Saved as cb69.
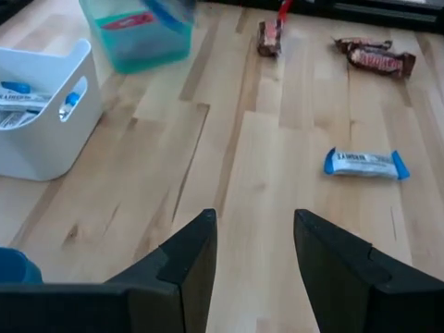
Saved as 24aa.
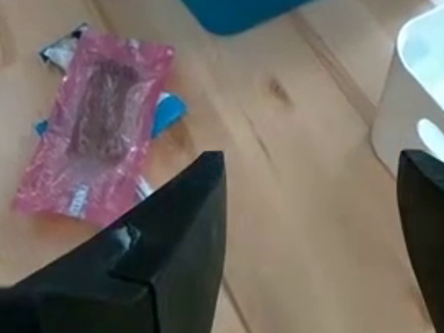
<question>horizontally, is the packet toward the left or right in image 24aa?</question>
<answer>left</answer>
